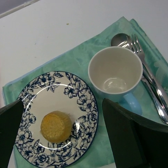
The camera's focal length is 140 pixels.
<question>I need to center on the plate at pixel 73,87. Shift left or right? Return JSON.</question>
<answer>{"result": "right"}</answer>
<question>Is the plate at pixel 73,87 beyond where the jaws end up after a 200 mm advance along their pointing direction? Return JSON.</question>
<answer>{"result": false}</answer>
